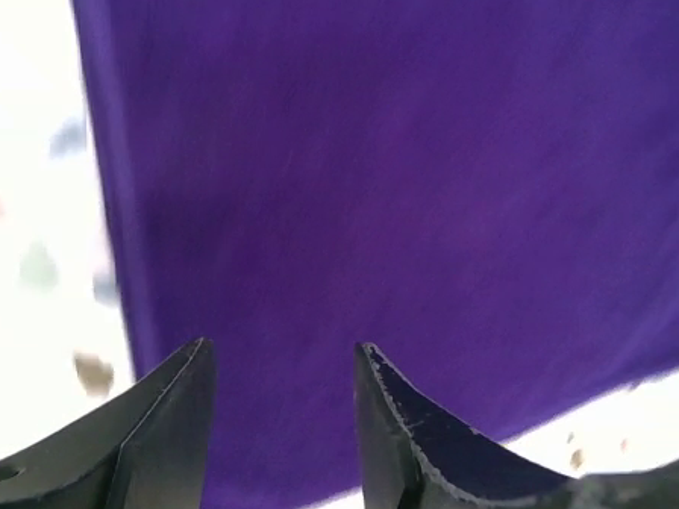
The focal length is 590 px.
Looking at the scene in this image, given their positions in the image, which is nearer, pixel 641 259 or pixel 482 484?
pixel 482 484

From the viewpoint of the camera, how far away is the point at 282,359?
0.224 meters

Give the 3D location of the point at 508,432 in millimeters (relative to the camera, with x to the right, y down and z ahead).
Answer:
(87, 92, 307)

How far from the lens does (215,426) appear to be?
222 millimetres

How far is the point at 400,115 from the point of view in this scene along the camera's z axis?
213 mm

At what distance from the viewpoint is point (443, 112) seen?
220mm

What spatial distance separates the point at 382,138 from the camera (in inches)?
8.35

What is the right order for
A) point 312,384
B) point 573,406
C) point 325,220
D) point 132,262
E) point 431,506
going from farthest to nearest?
point 573,406 → point 312,384 → point 325,220 → point 132,262 → point 431,506

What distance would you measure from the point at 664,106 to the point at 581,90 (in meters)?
0.057

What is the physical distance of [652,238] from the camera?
1.003ft

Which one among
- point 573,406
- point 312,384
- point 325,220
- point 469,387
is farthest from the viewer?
point 573,406

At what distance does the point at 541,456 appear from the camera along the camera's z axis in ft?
1.092

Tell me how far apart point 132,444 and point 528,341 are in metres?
0.239

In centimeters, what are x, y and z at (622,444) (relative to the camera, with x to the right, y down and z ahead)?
(17.3, 11.7, 36.8)

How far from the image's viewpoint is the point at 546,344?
0.296 m

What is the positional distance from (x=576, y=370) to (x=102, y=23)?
277mm

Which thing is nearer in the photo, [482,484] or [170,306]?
[482,484]

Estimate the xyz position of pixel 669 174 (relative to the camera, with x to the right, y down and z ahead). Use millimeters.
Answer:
(162, -39, 295)

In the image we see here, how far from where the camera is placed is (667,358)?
35.7 cm

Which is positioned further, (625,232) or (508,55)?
(625,232)

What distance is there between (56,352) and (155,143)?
76 millimetres

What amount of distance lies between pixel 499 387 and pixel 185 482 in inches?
8.37

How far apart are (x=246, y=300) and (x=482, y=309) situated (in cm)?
11.2
